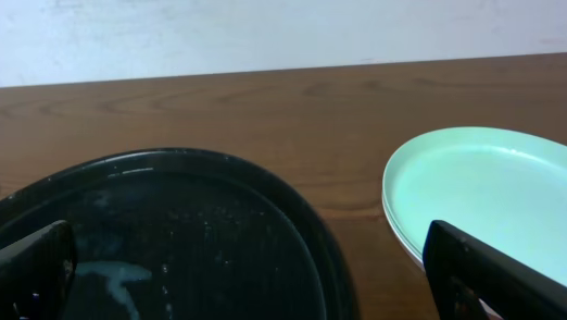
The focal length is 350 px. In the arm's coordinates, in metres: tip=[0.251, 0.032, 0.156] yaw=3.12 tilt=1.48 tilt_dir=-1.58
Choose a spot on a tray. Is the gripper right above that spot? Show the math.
Tray: pixel (172, 222)
Going straight down, the gripper lands: below the image
Error right in the image ~ -0.091 m
Error up in the image ~ 0.171 m
Image right, in the arm's axes = (cos(yaw), sin(yaw)) = (cos(3.12), sin(3.12)) = (-1.000, 0.022)
Image up, in the arm's axes = (-sin(yaw), cos(yaw)) = (-0.022, -1.000)
Move = error right * image right + error up * image up = -0.091 * (-1.000, 0.022) + 0.171 * (-0.022, -1.000) = (0.087, -0.173) m
Target = tip + move = (0.251, 0.032) + (0.087, -0.173) = (0.338, -0.141) m
Length of the move = sqrt(0.087**2 + (-0.173)**2) = 0.194 m
Lined up (within 0.02 m)? 0.194 >= 0.02, so no
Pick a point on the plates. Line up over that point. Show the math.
Plates: pixel (487, 189)
Going straight down, the gripper lands: below the image
Error right in the image ~ 0.187 m
Error up in the image ~ 0.168 m
Image right, in the arm's axes = (cos(yaw), sin(yaw)) = (cos(3.12), sin(3.12)) = (-1.000, 0.022)
Image up, in the arm's axes = (-sin(yaw), cos(yaw)) = (-0.022, -1.000)
Move = error right * image right + error up * image up = 0.187 * (-1.000, 0.022) + 0.168 * (-0.022, -1.000) = (-0.191, -0.164) m
Target = tip + move = (0.251, 0.032) + (-0.191, -0.164) = (0.060, -0.132) m
Length of the move = sqrt((-0.191)**2 + (-0.164)**2) = 0.252 m
Lined up already (within 0.02 m)? 0.252 >= 0.02, so no
